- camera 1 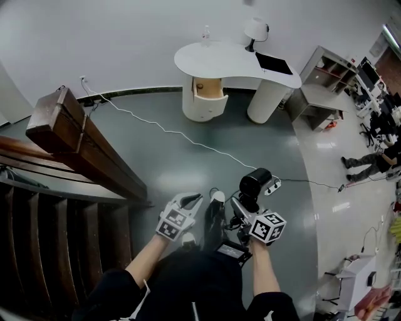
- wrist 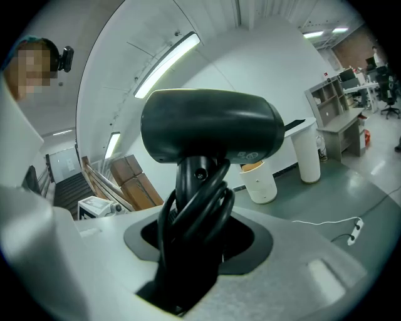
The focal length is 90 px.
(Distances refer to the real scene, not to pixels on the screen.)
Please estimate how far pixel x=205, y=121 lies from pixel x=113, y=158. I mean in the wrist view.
They're about 3776 mm apart.
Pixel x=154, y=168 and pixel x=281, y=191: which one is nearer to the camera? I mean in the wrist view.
That would be pixel x=281, y=191.
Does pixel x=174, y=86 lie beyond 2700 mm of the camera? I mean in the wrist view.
nope
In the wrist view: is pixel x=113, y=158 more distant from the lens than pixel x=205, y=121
yep
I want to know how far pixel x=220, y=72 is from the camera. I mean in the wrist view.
Pixel x=220, y=72 sits about 1157 mm away.
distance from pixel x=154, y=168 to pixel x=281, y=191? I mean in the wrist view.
Roughly 2667 mm in a straight line.
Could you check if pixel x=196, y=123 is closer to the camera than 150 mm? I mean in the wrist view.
yep
